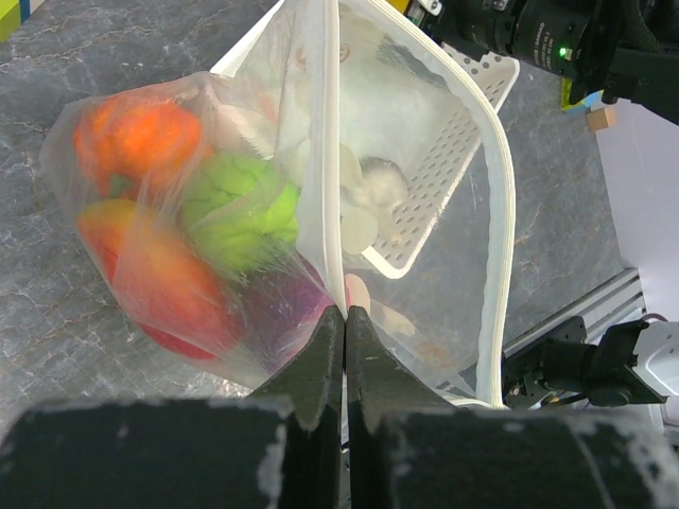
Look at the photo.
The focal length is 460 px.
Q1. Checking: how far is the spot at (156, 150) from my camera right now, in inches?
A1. About 10.5 in

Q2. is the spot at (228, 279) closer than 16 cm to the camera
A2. No

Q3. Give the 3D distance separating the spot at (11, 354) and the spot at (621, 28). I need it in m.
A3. About 0.427 m

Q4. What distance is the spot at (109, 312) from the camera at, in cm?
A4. About 33.1 cm

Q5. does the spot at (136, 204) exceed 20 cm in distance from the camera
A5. Yes

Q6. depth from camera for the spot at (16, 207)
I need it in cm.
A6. About 30.5 cm

